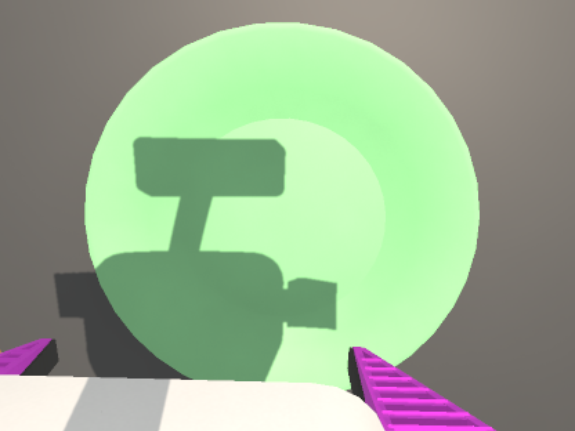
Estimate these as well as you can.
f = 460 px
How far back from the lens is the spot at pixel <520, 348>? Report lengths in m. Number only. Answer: 0.270
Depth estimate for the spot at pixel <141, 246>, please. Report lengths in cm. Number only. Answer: 24.0
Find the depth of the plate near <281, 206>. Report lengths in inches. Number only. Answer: 9.6
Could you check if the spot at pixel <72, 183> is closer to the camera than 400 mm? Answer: Yes
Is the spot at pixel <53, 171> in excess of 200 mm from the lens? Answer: Yes
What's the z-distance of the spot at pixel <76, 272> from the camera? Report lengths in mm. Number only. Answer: 258
